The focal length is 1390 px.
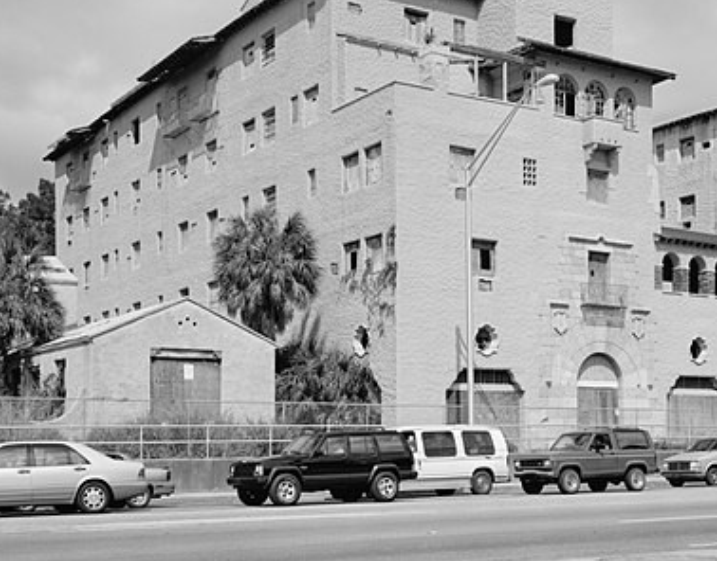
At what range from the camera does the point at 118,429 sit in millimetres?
38134

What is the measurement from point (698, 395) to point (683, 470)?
18976mm

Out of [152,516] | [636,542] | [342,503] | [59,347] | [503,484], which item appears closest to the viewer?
[636,542]

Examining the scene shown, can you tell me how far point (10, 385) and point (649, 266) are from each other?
2647 cm

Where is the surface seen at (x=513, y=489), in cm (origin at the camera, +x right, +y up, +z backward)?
(432, -582, -3897)

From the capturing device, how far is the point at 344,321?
177 ft

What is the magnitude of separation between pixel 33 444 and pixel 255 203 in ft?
113

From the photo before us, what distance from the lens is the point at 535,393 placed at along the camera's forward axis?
178 feet

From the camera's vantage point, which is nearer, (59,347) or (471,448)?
(471,448)

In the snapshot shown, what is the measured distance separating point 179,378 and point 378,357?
25.8ft

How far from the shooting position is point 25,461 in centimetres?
2686

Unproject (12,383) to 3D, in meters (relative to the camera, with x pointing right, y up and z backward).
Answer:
(-12.99, -3.86, -52.86)

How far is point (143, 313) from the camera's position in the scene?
47417 millimetres

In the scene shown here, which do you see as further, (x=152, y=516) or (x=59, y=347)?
(x=59, y=347)

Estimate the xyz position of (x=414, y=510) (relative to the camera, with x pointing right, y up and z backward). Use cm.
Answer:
(109, -446, -2724)

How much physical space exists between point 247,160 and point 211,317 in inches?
590

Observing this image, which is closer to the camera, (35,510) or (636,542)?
(636,542)

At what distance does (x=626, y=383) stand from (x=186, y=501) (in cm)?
2831

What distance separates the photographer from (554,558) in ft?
60.6

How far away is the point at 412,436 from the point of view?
34496 millimetres

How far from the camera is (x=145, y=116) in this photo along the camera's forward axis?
74964 mm

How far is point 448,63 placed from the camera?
187ft

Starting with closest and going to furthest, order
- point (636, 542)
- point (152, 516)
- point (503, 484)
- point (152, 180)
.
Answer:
1. point (636, 542)
2. point (152, 516)
3. point (503, 484)
4. point (152, 180)
